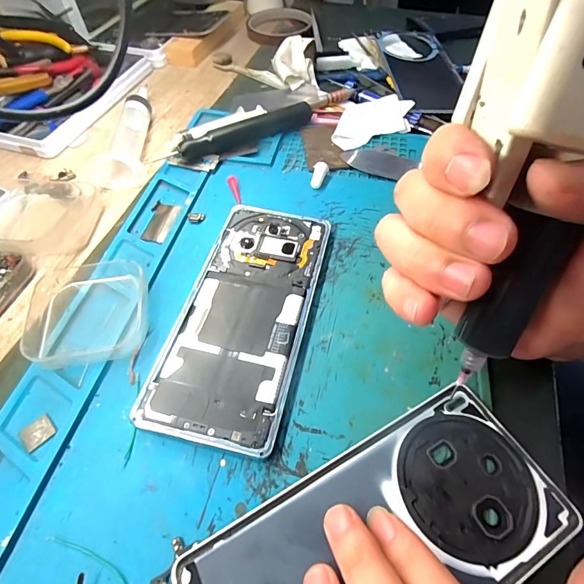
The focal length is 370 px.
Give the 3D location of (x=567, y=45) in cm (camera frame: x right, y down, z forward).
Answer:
(7.1, -6.4, 9.5)

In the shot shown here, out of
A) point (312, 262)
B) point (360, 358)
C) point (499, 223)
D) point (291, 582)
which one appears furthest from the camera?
point (312, 262)

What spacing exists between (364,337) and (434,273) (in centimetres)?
9.4

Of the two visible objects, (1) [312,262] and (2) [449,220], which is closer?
(2) [449,220]

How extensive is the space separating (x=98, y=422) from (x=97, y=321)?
62 millimetres

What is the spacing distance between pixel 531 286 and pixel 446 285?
0.052 meters

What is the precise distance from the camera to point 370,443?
0.583ft

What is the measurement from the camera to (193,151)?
302 mm

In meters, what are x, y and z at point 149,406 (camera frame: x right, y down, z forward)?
(-0.072, 0.058, 0.186)

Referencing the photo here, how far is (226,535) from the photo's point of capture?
15.6 cm

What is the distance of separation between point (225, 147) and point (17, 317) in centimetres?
19.7

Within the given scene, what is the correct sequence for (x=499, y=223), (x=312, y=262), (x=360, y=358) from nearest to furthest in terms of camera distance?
(x=499, y=223) → (x=360, y=358) → (x=312, y=262)

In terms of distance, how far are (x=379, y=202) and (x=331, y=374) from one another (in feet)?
0.481

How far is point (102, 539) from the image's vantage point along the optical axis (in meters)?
0.160

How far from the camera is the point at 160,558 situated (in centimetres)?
15.6

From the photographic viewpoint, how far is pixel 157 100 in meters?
0.382

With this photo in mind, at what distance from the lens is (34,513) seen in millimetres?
166

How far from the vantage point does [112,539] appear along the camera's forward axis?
0.160m

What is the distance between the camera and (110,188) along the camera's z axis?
29.9 cm

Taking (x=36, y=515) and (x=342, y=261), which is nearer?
(x=36, y=515)

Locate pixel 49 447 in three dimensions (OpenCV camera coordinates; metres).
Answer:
(-0.118, 0.076, 0.179)

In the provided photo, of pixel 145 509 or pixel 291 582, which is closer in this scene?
pixel 291 582

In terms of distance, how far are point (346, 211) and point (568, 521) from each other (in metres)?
0.214
